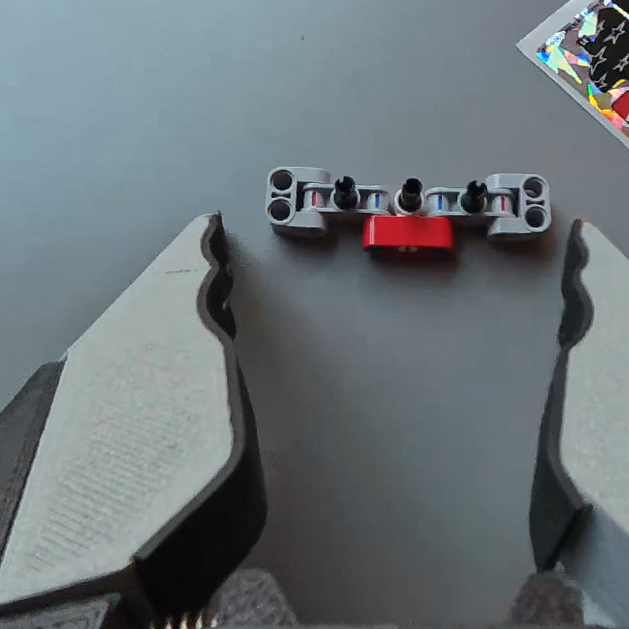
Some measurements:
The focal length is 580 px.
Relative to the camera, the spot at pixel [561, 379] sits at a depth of 8 cm.
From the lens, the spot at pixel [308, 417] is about 14 cm away.
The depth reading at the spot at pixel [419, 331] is 14 cm.
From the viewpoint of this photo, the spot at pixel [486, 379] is 14 cm away.
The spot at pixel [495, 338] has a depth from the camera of 14 cm.
